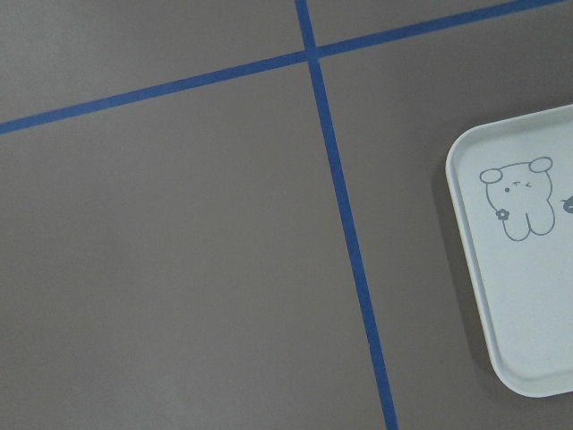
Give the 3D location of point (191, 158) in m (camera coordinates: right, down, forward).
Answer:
(-0.085, -0.052, 0.368)

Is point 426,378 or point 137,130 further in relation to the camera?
point 137,130

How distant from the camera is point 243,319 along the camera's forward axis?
1.180ft

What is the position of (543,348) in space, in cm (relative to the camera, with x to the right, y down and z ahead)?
(21.0, 10.8, 34.0)

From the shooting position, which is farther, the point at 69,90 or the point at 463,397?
the point at 69,90

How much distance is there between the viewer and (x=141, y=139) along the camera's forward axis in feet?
1.220

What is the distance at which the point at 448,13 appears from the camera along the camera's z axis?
1.171ft

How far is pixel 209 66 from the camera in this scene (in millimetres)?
370

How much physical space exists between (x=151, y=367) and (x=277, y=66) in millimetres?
286

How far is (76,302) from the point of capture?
0.371 m

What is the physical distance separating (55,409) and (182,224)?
0.200m

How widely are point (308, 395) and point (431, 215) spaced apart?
185mm

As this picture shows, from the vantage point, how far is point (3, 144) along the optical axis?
381 mm

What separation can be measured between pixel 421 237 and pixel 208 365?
0.213m

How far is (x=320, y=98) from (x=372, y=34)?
0.233 ft

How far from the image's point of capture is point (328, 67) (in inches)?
14.28

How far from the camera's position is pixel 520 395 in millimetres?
342

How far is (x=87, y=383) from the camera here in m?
0.367

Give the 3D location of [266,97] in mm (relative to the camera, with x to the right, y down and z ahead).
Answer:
(-18, -105, 365)

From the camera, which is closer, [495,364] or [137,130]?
[495,364]

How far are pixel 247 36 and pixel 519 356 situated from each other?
356 millimetres
